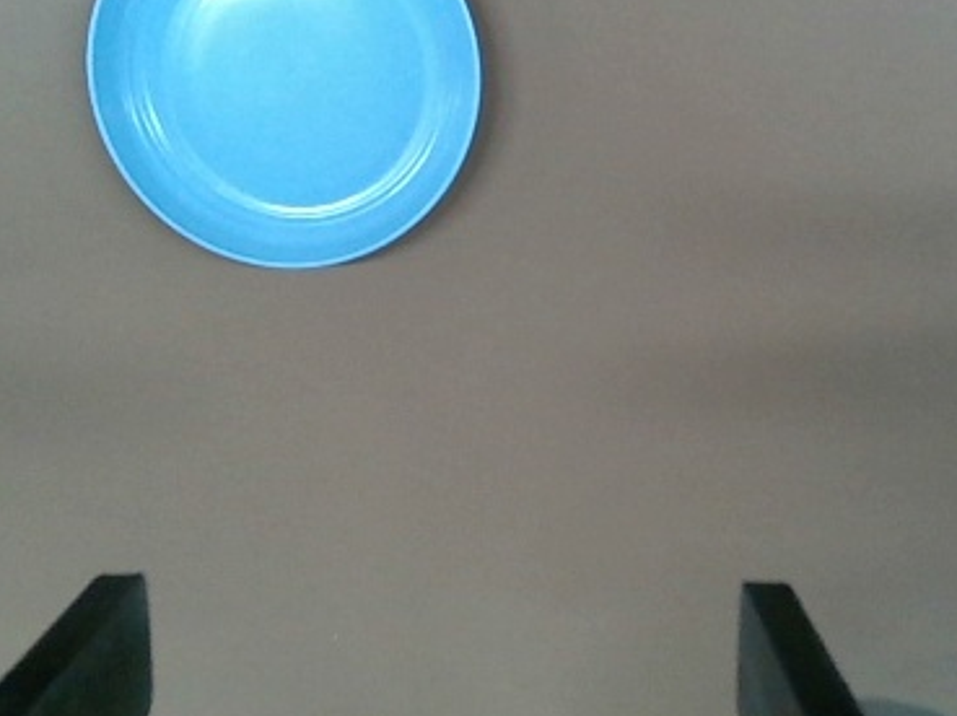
| L/R offset from the gripper to the blue plate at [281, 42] | left 0.11 metres |
| Vertical fingertip aim correction toward the blue plate (wrist cam) | up |
